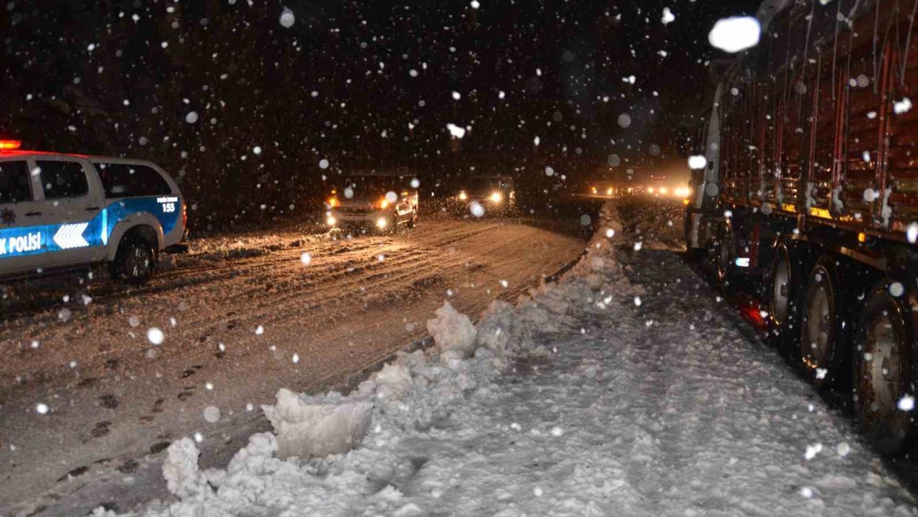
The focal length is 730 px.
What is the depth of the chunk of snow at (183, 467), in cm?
410.9
